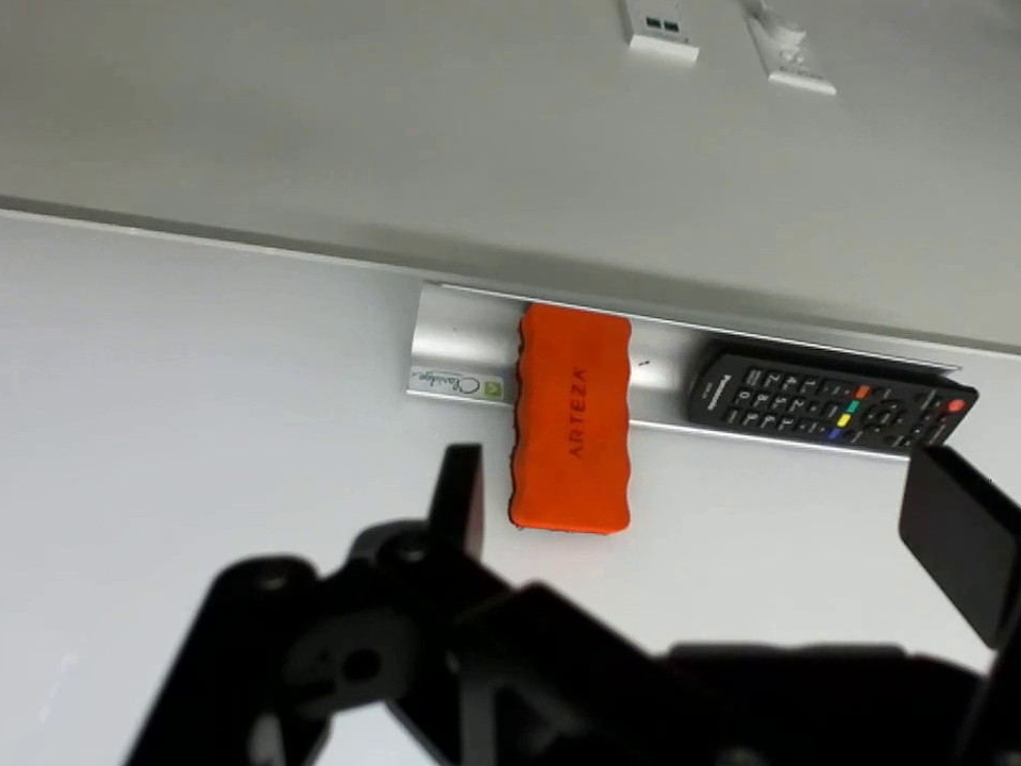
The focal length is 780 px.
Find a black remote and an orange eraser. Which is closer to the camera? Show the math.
Black remote: at (781, 392), depth ≈ 42.3 cm
Orange eraser: at (573, 466), depth ≈ 36.9 cm
Comparison: 36.9 < 42.3
Closer to the camera: orange eraser
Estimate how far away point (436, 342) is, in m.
0.418
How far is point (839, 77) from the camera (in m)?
0.823
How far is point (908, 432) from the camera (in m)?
0.451
